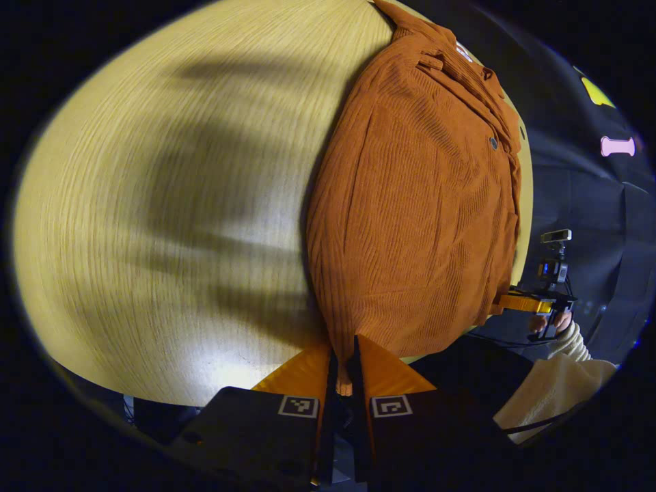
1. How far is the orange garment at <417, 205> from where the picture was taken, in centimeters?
15.9 cm
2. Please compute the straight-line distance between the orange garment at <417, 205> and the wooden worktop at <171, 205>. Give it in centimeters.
16.7 cm
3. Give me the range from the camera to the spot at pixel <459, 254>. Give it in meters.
0.209 m
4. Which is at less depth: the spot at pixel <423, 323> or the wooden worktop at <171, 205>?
the wooden worktop at <171, 205>
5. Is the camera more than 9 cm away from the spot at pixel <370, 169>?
yep
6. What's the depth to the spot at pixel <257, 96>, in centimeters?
9.4 cm
